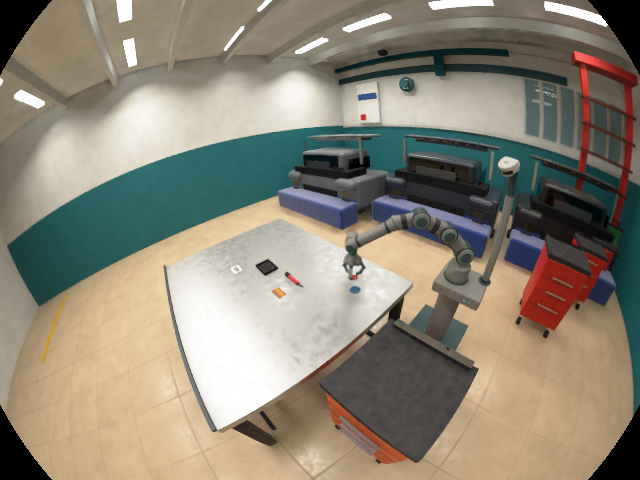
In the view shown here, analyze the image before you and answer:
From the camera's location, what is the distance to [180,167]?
162.06 inches

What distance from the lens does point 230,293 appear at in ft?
4.593

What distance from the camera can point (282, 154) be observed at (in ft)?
18.998

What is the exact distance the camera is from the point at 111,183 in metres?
3.070

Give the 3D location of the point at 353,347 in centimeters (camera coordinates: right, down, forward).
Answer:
(30.5, 97.8, 179.2)

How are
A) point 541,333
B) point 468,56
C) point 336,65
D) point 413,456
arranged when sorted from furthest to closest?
1. point 336,65
2. point 468,56
3. point 541,333
4. point 413,456

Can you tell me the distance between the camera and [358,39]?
356.8 centimetres

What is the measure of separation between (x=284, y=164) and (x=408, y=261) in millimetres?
4574

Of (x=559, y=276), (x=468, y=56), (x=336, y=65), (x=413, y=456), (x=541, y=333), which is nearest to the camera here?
(x=413, y=456)

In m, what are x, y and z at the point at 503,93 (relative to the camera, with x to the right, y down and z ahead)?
(4.083, -3.260, 2.773)

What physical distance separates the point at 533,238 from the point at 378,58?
584.2 cm

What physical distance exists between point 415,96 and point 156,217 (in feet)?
23.700

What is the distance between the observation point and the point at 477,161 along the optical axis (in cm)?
290.4

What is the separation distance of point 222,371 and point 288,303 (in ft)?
1.890

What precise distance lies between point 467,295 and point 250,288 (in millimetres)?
1394

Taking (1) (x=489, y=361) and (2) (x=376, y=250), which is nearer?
(1) (x=489, y=361)

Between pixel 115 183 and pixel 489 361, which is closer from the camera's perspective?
pixel 489 361

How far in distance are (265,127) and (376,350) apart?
580.9 centimetres

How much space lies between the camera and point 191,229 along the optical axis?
4665mm

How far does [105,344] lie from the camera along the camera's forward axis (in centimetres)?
163.0

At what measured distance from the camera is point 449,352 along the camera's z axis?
2.425ft

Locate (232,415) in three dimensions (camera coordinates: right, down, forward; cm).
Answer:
(-37.7, 75.7, 66.5)

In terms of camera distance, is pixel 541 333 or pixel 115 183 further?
pixel 115 183
